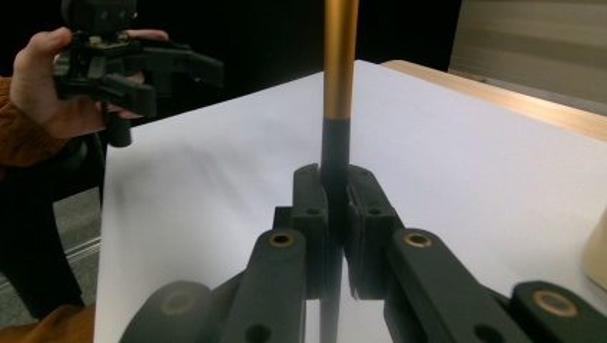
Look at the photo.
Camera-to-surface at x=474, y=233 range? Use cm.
25 centimetres.
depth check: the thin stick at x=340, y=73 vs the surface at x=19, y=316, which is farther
The surface at x=19, y=316.
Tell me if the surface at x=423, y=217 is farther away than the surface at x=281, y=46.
No.
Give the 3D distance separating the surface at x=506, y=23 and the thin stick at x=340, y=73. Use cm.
165 centimetres.
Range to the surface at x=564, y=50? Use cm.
119 centimetres.
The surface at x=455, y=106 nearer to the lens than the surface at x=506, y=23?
Yes.
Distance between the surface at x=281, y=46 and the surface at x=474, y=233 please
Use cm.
82 centimetres.
